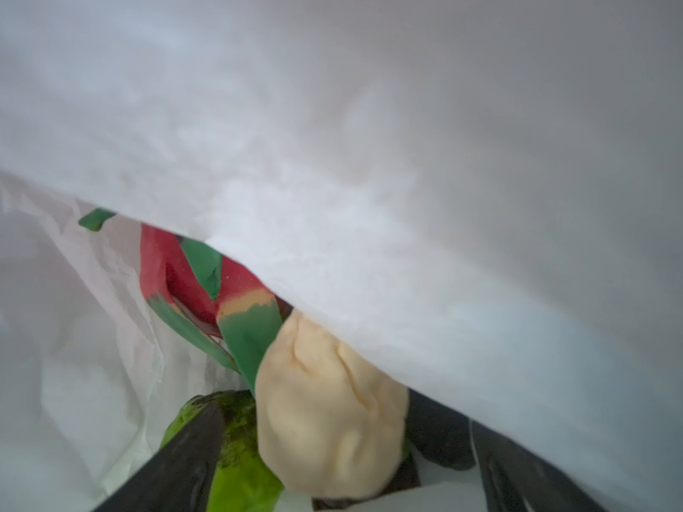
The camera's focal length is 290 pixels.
Q1. What's the distance from my viewpoint to the surface at (270, 478) (centimeters)? Reply in plain English.
A1. The distance between the lens and the surface at (270, 478) is 14.7 cm.

Q2. From the camera's viewpoint, is the surface at (226, 307) closer in than the surface at (14, 440)?
A2. Yes.

Q3. does the camera sit more than 31 cm from the surface at (238, 481)
A3. No.

Q4. Range to the surface at (179, 289) (centimeters)? Reply in plain English.
A4. The estimated depth of the surface at (179, 289) from the camera is 14.5 cm.

Q5. Estimate depth: the surface at (224, 298). (in centimeters) Reply in plain English.
A5. The distance between the lens and the surface at (224, 298) is 14.5 cm.

Q6. Depth estimate for the surface at (182, 335), please. (in centimeters) Reply in plain English.
A6. The depth of the surface at (182, 335) is 15.3 cm.

